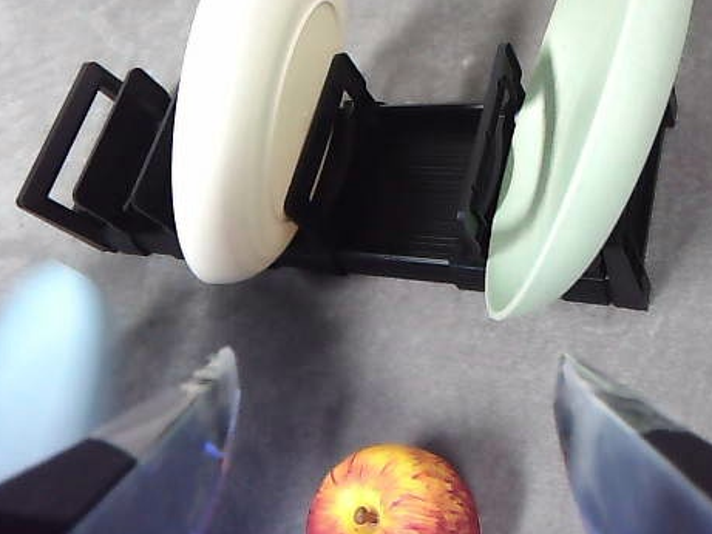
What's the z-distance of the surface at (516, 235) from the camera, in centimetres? 35.4 centimetres
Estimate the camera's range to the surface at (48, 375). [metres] 0.509 metres
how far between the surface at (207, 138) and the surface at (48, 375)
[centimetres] 30.2 centimetres
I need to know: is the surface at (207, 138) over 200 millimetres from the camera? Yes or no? yes
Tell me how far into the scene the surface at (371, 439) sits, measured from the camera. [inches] 14.9 inches
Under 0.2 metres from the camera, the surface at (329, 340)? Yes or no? no
